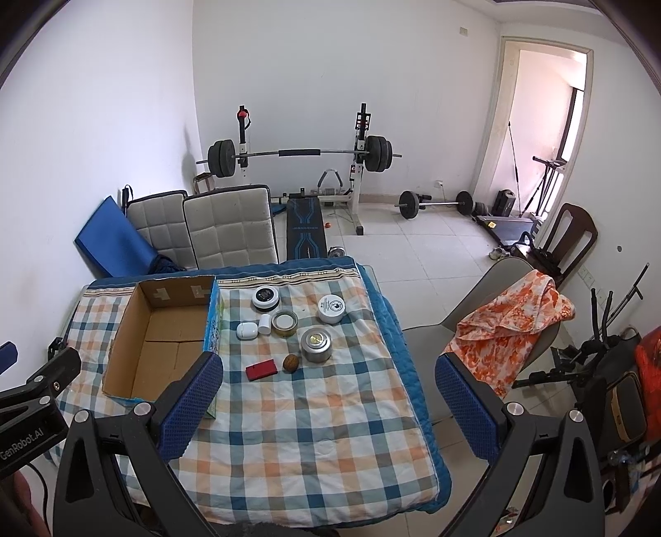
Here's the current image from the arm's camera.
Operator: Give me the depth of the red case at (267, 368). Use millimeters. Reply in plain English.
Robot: The depth of the red case at (267, 368) is 556 mm.
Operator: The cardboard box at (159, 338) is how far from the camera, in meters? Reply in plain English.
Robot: The cardboard box at (159, 338) lies at roughly 0.583 m from the camera.
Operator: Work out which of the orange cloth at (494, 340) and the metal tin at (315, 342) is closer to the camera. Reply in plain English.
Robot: Between the orange cloth at (494, 340) and the metal tin at (315, 342), the one closer to the camera is the metal tin.
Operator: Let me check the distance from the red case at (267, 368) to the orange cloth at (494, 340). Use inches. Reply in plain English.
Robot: The 3D distance between the red case at (267, 368) and the orange cloth at (494, 340) comes to 32.0 in.
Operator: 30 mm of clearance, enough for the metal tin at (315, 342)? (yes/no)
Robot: No
